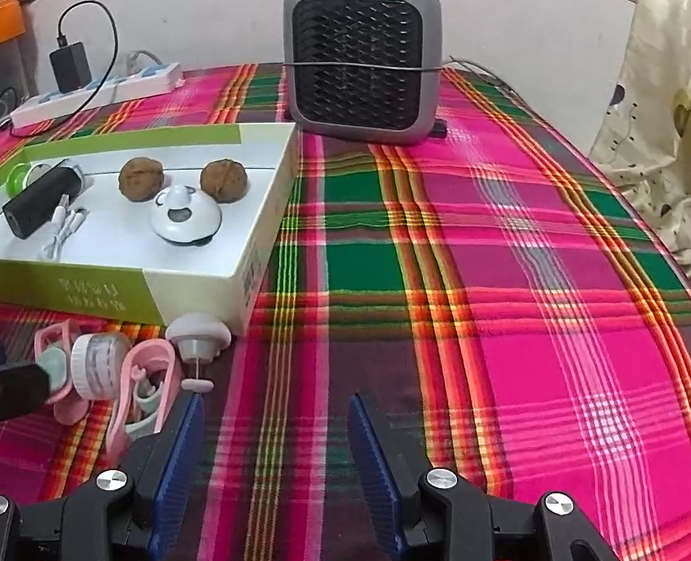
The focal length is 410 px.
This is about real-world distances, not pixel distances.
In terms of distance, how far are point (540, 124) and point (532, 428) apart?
36.2 centimetres

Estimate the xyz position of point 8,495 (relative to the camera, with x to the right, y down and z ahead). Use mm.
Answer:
(-126, 84, 101)

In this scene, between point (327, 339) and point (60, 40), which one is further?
point (60, 40)

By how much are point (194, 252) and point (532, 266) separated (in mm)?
184

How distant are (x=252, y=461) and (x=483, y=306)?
124 millimetres

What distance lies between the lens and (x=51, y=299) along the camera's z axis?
6.36 inches

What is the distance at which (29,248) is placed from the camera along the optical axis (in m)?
0.206

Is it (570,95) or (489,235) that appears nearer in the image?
(489,235)

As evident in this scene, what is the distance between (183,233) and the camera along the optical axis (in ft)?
0.654

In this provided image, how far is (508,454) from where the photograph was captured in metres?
0.134

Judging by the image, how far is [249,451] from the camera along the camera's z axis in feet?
0.433

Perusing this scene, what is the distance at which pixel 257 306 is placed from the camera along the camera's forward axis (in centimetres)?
18.2

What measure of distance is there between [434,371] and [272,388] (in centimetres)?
6.5

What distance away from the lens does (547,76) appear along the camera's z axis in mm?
547

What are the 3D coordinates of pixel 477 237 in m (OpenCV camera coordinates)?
(0.077, -0.025, 0.227)

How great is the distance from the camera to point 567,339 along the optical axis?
0.175 m

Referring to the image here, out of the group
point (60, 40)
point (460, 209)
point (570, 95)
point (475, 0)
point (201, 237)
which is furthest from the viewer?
point (570, 95)

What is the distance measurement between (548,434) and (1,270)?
0.853ft

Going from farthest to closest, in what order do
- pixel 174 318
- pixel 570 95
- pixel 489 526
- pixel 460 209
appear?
pixel 570 95
pixel 460 209
pixel 174 318
pixel 489 526

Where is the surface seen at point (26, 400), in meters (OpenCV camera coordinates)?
(-0.104, 0.040, 0.101)

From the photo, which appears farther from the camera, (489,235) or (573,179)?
(573,179)

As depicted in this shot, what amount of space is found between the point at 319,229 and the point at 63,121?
38.8 cm

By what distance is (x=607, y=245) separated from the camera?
23.2cm
